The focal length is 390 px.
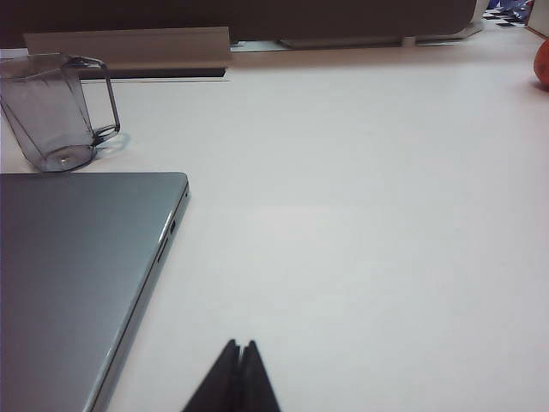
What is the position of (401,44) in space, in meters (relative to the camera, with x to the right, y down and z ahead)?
(0.224, -0.294, 0.718)

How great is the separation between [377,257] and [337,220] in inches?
2.05

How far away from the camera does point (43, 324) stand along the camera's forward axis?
0.764 ft

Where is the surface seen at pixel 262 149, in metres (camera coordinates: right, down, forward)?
(-0.019, -0.061, 0.432)

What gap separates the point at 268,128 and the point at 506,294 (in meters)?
0.31

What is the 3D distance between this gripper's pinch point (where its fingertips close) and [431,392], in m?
0.16

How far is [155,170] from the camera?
1.332ft

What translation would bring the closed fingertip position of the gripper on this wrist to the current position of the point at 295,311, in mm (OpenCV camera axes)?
(19, 33, 161)

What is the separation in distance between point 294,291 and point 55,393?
14.8cm

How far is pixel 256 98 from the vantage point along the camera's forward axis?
55.3 centimetres

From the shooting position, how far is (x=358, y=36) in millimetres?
696

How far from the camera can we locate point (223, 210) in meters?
0.35

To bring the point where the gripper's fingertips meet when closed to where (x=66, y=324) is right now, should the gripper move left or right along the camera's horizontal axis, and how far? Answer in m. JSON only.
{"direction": "left", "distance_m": 0.117}

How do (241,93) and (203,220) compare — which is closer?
(203,220)

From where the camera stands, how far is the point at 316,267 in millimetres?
286

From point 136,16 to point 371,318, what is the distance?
2.207 feet

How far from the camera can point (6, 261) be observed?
0.28 metres

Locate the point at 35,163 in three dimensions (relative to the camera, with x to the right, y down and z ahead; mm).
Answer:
(-250, -42, 402)

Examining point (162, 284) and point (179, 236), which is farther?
point (179, 236)

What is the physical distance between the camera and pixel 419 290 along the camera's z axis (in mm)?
266

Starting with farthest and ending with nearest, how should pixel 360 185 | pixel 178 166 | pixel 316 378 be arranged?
pixel 178 166
pixel 360 185
pixel 316 378

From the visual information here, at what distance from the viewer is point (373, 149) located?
422 mm

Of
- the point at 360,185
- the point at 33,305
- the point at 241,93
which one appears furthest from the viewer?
the point at 241,93

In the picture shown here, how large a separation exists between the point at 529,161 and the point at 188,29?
0.56 metres

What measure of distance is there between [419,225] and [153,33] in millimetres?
577

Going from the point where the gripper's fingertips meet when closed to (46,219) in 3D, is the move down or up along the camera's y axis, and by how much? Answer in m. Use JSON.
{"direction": "up", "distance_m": 0.026}

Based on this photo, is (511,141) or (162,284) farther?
(511,141)
